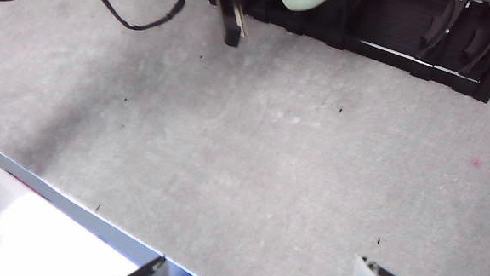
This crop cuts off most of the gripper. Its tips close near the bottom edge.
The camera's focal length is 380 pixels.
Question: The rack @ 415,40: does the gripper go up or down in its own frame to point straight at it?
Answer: You'd move up.

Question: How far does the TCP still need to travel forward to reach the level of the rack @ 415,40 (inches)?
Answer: Roughly 15.0in ahead of the tips.

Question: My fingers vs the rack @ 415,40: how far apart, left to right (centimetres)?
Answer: Close to 17.7cm right.

